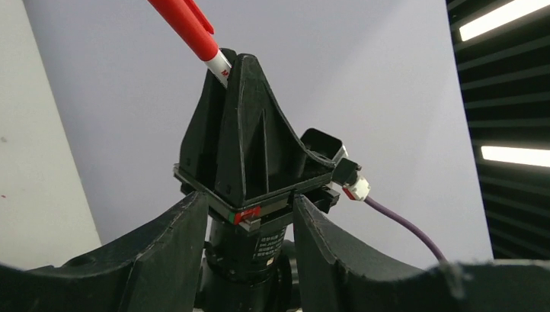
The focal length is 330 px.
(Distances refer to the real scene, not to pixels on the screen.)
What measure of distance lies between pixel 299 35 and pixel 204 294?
2.160 feet

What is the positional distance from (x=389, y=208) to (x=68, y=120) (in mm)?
790

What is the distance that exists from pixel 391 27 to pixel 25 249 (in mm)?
858

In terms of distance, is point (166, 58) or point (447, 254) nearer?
point (166, 58)

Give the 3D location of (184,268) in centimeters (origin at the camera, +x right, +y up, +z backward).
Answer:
(-3.0, -3.8, -10.8)

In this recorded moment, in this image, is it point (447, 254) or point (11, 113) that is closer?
point (11, 113)

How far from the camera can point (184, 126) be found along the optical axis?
0.746 m

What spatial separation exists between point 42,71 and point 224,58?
0.695m

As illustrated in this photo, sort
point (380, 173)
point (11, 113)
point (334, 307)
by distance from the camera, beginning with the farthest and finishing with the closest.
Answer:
point (380, 173), point (11, 113), point (334, 307)

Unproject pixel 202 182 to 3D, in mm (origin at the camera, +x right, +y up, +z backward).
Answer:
(-45, -17, -202)

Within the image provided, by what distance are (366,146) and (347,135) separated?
0.053m

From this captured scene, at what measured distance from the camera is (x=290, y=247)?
0.282 meters

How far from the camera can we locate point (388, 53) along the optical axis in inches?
31.43

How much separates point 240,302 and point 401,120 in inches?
27.06

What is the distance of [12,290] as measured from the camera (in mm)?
37

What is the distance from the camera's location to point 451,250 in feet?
2.813

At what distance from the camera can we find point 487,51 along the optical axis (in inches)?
84.75

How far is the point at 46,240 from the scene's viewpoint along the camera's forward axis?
0.540 m

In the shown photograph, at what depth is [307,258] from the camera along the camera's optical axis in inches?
3.91

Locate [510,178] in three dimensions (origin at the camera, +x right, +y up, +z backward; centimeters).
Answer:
(158.8, -15.5, -228.1)

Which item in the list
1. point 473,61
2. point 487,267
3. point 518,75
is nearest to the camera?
point 487,267

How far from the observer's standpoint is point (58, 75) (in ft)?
2.361

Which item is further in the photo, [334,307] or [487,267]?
[334,307]
